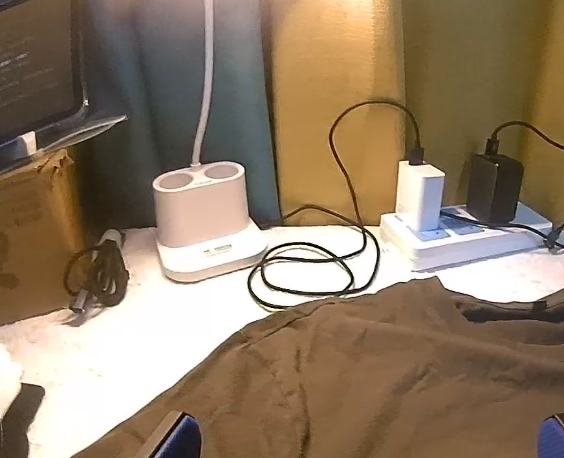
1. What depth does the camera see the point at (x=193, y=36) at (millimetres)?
322 millimetres.
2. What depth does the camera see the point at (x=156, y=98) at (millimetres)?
362 millimetres.
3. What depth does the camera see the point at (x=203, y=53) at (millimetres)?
331 millimetres.
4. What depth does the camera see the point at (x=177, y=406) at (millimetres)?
221 millimetres.
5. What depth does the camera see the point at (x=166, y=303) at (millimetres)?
326 millimetres.
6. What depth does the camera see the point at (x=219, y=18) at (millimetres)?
312 millimetres.
